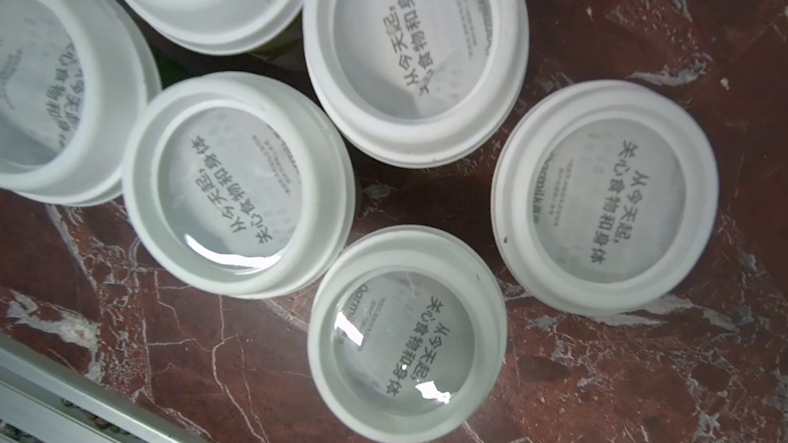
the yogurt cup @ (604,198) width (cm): 6.9
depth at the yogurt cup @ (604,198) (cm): 12.5
